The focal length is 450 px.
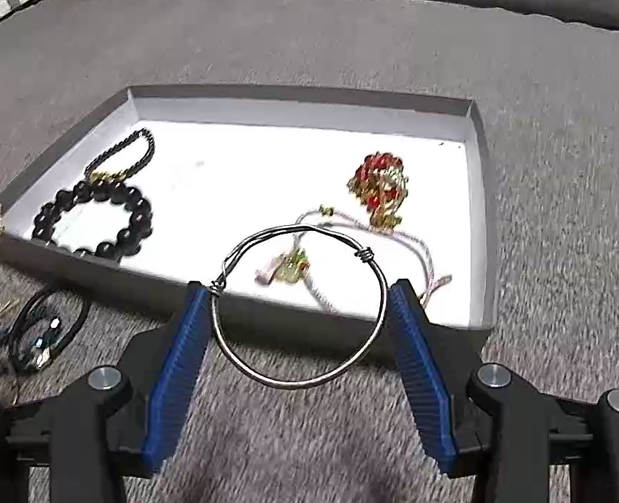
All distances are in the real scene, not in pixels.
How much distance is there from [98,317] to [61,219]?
0.098 m

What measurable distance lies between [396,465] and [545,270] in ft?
0.453

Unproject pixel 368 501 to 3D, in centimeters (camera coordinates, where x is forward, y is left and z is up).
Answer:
(14.9, -2.2, -9.6)

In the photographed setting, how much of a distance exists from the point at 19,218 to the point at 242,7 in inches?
19.88

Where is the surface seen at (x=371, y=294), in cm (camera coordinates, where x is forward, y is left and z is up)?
(22.4, -3.1, -2.2)

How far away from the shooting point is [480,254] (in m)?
0.215

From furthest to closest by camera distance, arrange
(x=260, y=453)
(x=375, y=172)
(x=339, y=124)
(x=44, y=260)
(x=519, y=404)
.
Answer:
(x=339, y=124) → (x=375, y=172) → (x=44, y=260) → (x=260, y=453) → (x=519, y=404)

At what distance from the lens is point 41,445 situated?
0.217 ft

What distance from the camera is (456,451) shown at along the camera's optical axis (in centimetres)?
7.0

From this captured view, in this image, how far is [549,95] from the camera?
0.374 meters

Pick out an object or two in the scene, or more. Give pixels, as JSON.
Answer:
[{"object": "cord bracelet", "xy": [359, 250]}, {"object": "large black bead bracelet", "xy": [93, 221]}, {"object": "thin wire bangle", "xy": [301, 307]}, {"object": "small black bead bracelet", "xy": [127, 152]}]

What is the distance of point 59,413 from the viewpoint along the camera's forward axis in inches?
2.74

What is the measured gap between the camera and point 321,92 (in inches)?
12.33

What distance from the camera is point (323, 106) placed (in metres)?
0.320

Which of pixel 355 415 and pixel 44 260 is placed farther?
pixel 44 260

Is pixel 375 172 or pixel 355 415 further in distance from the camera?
pixel 375 172

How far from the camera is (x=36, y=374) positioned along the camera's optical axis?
0.192 metres

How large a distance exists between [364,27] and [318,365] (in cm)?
47.2
